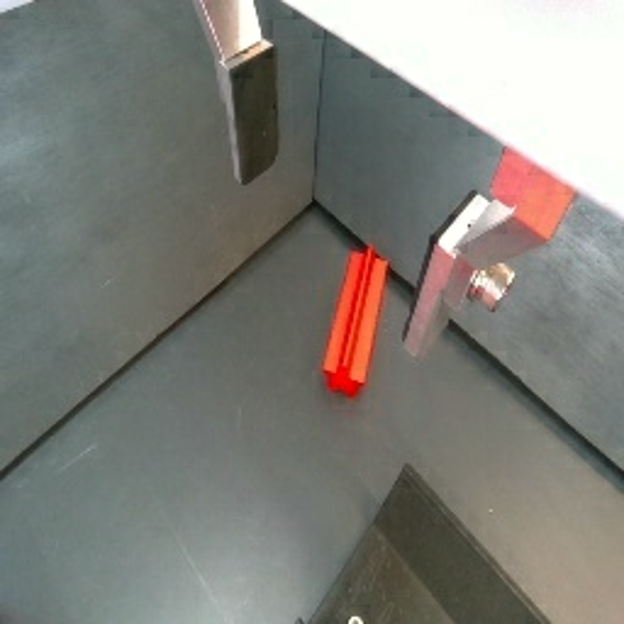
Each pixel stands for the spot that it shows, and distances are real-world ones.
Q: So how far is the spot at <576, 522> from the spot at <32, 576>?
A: 37.6 centimetres
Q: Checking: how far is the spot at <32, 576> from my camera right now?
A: 25.3 centimetres
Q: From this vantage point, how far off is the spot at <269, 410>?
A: 30.8 centimetres
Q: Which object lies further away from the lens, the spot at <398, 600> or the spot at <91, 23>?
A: the spot at <91, 23>
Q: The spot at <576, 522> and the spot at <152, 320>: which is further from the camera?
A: the spot at <152, 320>
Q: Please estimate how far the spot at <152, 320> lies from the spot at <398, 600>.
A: 24.8 centimetres
